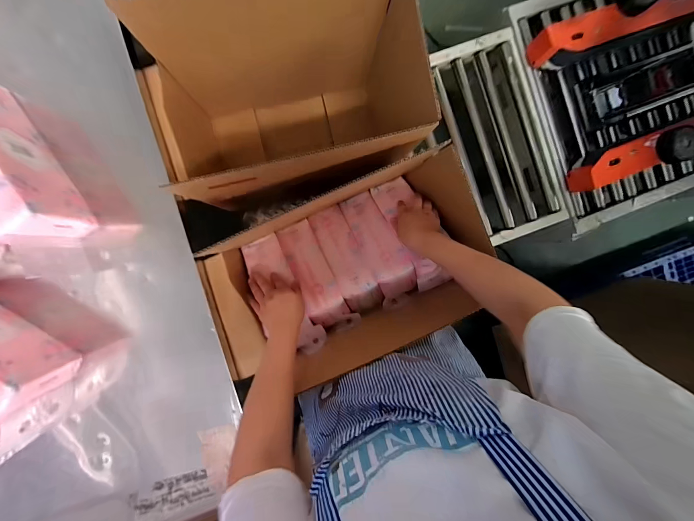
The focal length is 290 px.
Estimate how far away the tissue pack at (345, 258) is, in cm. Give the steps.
Edges: (324, 209), (370, 309)
Actual size ≈ 26.4 cm
Size in the image = √((370 - 324)² + (309 - 209)²) = 110 px
Depth = focal length · actual size / size in the image = 290 · 26.4 / 110 = 69.6 cm
